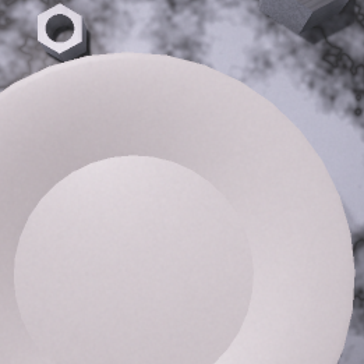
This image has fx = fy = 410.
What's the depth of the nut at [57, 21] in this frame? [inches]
7.9
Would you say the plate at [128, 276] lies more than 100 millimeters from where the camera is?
yes
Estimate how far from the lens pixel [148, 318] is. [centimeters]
18.3
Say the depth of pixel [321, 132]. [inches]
7.9
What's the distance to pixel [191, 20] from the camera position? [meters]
0.207
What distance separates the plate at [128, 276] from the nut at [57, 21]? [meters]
0.121
